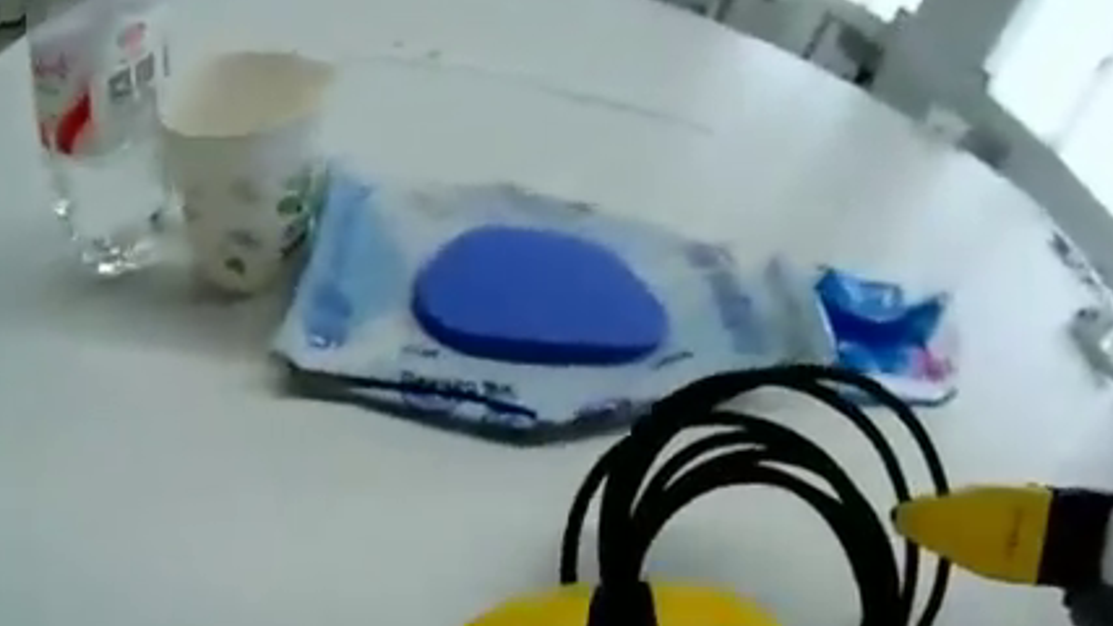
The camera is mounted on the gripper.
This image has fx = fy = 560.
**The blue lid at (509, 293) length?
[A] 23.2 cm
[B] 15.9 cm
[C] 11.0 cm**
C

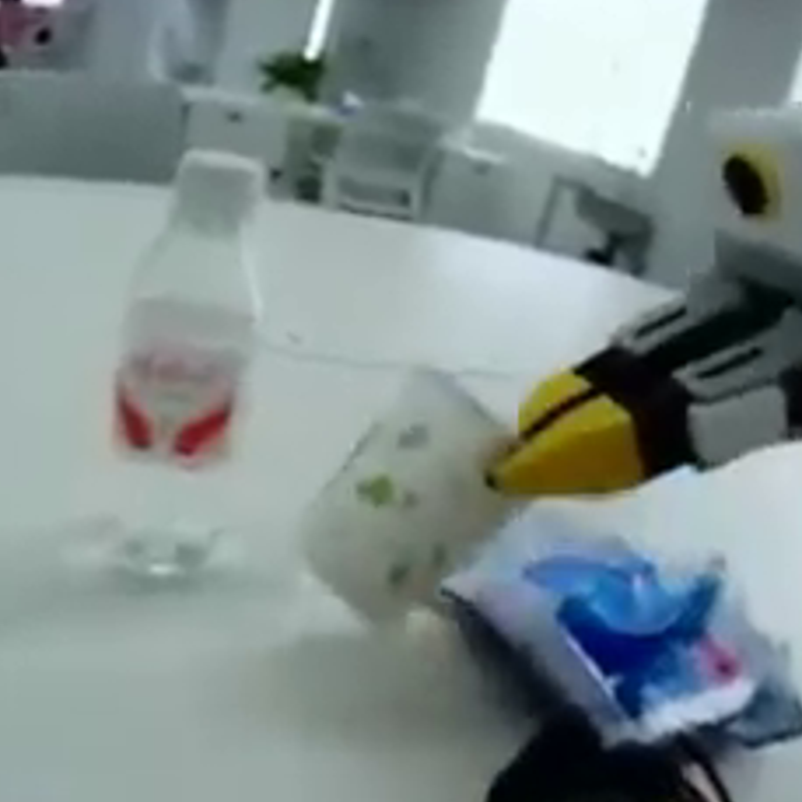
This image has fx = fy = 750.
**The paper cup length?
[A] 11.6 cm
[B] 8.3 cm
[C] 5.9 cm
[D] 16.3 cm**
B

